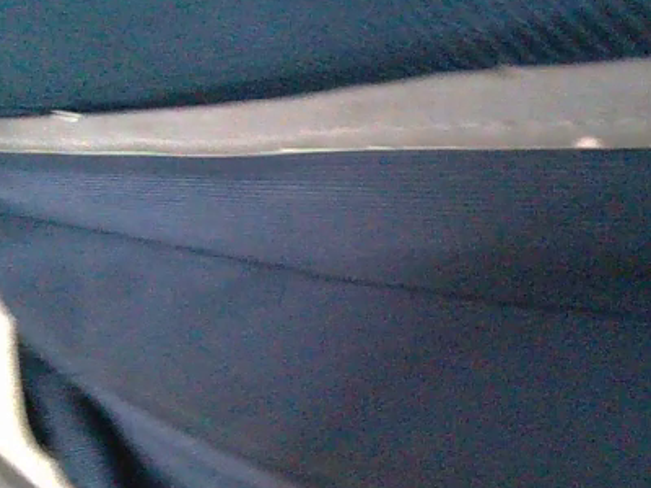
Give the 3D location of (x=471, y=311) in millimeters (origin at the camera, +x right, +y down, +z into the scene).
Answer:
(21, 10, 90)

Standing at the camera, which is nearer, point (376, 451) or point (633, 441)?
point (633, 441)

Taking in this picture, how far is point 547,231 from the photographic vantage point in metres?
0.078

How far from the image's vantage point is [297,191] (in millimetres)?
104

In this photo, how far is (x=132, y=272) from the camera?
14.2 cm

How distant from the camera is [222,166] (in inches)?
4.58

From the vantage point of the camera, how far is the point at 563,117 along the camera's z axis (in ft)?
0.245

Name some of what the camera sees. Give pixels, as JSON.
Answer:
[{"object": "grey trim band", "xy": [427, 111]}]

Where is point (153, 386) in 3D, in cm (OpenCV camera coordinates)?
(-3.5, 2.9, 13.3)

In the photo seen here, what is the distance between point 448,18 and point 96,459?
0.151m

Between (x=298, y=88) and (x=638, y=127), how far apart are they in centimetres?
5.9

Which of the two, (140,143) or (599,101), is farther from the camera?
(140,143)

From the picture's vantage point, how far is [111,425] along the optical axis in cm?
17.7

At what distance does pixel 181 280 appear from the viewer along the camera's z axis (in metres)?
0.131

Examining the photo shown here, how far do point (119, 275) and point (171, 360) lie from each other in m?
0.026

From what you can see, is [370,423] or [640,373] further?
[370,423]

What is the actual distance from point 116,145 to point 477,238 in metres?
0.085

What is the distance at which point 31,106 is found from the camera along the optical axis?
0.175 metres
